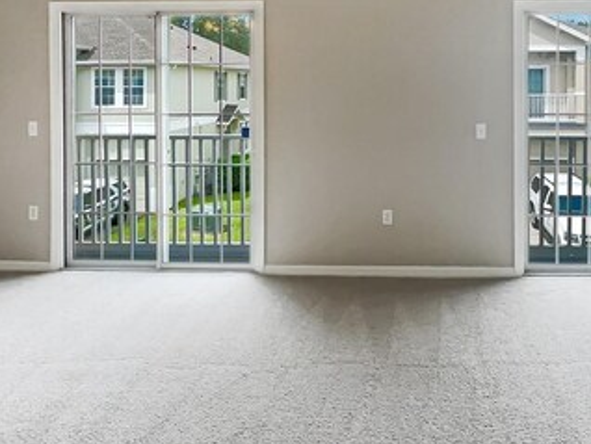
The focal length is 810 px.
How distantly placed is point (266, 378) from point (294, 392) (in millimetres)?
265

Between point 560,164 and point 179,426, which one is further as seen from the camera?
point 560,164

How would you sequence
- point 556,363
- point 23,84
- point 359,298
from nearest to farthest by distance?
point 556,363, point 359,298, point 23,84

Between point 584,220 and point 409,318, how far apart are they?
205cm

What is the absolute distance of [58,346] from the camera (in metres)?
4.56

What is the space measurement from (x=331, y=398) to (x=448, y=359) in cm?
79

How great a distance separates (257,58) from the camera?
6179 millimetres

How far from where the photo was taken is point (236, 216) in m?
6.55

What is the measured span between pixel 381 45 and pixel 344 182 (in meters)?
1.07

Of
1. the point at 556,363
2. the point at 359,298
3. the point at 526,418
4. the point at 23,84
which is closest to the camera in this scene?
the point at 526,418

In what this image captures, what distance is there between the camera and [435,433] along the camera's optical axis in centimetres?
310

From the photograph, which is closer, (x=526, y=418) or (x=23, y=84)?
(x=526, y=418)

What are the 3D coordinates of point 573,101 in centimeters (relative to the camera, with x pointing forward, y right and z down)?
(592, 210, -92)

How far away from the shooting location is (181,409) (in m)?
3.51

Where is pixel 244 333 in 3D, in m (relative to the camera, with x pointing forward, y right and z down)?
(4.69, -0.28, 0.63)

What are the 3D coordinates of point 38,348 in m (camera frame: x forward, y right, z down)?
(4.53, -1.34, 0.67)

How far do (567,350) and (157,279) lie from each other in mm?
3214

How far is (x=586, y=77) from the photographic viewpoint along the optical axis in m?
5.89

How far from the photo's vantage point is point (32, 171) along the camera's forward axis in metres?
6.55

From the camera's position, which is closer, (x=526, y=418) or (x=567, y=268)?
(x=526, y=418)

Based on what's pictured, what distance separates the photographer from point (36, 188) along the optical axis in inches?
258

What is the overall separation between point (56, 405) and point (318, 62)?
3.38m

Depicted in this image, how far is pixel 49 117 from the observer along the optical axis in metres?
6.48
